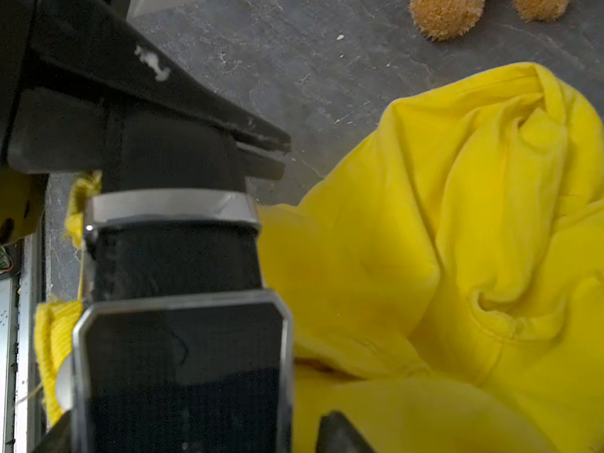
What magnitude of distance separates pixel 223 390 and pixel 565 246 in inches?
12.54

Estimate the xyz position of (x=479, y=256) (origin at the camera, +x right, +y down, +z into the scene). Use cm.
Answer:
(12.5, 1.9, 33.0)

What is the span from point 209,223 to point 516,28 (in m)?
0.56

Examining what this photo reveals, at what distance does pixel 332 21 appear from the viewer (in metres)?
0.52

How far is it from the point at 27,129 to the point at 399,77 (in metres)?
0.45

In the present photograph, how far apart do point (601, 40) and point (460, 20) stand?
0.17 metres

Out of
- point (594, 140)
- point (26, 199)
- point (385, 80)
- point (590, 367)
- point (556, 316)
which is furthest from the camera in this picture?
point (385, 80)

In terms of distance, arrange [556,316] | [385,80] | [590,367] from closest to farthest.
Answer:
[590,367]
[556,316]
[385,80]

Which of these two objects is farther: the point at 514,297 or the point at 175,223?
the point at 514,297

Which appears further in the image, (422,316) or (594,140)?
(594,140)

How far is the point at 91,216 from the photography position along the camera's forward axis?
0.07 meters

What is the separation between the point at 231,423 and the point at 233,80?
1.457ft

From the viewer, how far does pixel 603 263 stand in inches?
12.12

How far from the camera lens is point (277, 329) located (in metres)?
0.08

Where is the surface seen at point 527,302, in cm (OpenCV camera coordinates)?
(14.5, 4.6, 31.0)

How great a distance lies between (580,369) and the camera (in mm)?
269

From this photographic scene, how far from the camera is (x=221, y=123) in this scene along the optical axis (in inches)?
4.36

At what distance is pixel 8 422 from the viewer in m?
0.27

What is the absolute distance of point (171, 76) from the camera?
9.9cm

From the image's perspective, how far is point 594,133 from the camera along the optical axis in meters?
0.37

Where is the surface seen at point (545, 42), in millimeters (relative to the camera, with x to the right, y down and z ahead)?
(265, -197, 514)

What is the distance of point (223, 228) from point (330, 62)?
442 mm

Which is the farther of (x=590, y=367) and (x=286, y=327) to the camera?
(x=590, y=367)
